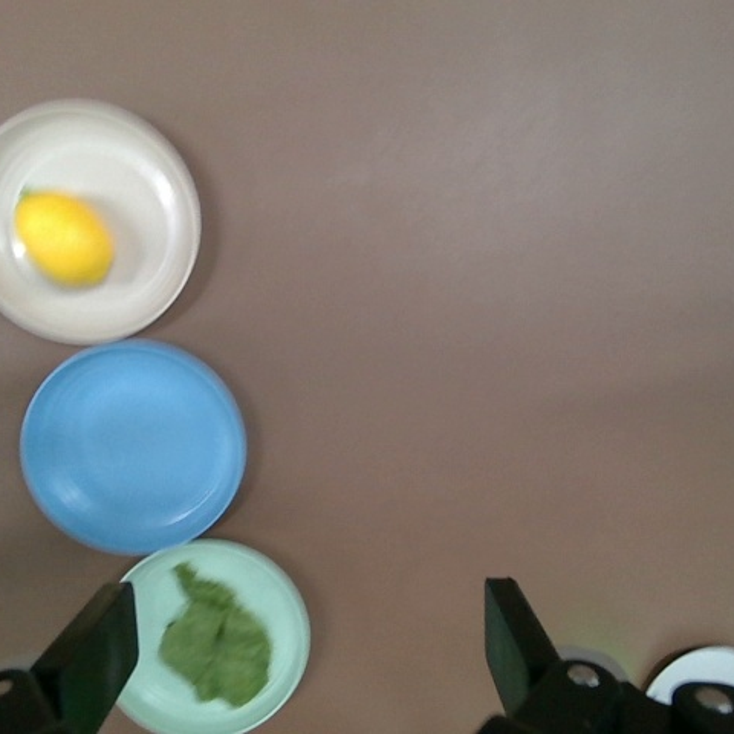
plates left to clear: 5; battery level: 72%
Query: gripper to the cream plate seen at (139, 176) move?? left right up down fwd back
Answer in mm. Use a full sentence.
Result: Getting the fingertips onto the cream plate seen at (139, 176) requires moving 167mm to the left, 184mm up and 368mm forward.
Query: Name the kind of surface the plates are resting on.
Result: A plain brown surface
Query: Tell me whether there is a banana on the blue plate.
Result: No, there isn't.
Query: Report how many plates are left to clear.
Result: 5 plates
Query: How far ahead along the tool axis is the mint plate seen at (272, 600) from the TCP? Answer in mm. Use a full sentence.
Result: The gripper's remaining advance to be level with the mint plate seen at (272, 600) is 388mm.
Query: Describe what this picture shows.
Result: A gripper's two dark fingers reach over a brown surface with a cream plate holding a lemon, an empty blue plate, and a mint green plate holding a leafy green item.
